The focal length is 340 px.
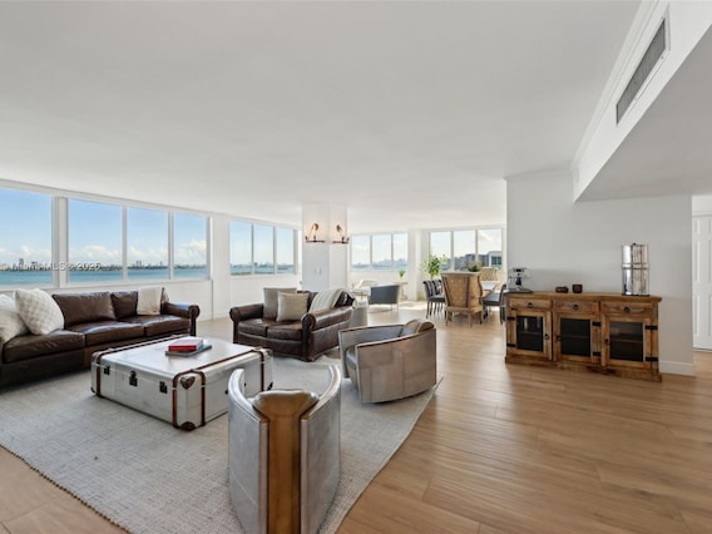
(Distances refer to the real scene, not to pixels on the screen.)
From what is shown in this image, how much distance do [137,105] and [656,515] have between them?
4.12 meters

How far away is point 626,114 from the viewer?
2.16m

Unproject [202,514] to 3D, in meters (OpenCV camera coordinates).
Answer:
(-0.78, 1.24, 1.65)

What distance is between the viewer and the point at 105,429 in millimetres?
2466

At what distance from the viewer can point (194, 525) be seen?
158cm

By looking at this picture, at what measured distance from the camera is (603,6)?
1.65m

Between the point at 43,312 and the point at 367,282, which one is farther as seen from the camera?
the point at 367,282

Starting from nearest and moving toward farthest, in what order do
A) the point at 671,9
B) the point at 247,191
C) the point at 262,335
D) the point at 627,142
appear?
the point at 671,9
the point at 627,142
the point at 262,335
the point at 247,191

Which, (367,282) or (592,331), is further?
(367,282)

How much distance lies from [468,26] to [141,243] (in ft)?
22.3

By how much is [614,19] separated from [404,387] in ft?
9.23

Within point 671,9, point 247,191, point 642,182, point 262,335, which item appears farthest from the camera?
point 247,191

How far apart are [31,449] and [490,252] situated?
10694 millimetres

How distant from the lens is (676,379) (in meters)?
3.78

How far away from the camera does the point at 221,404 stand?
274 cm

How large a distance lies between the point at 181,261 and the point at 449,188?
571cm

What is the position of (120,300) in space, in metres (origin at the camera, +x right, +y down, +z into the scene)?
(-3.58, 0.50, 4.94)

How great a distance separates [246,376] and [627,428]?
10.0 ft

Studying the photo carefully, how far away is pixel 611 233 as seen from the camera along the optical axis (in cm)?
425

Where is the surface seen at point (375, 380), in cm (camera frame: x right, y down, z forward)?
(16, 100, 297)

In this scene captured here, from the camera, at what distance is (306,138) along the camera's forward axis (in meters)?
3.24

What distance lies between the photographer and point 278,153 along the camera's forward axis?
12.0 ft

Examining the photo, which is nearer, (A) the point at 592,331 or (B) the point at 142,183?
(A) the point at 592,331
